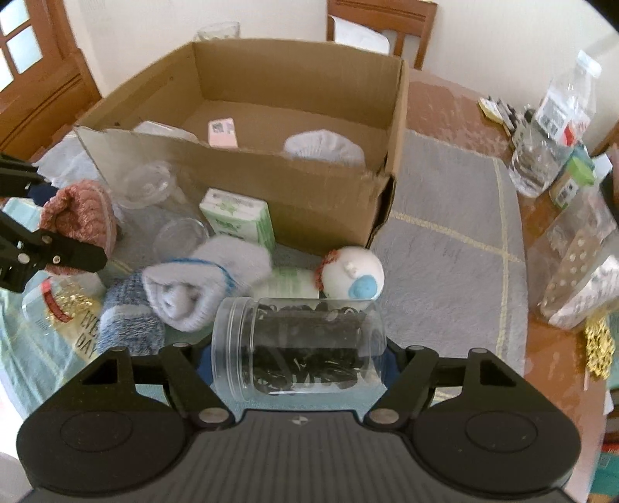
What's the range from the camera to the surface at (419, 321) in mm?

214 mm

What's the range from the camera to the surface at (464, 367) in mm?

74 mm

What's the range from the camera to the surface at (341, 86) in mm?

300 mm

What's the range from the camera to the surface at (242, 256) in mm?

179 mm

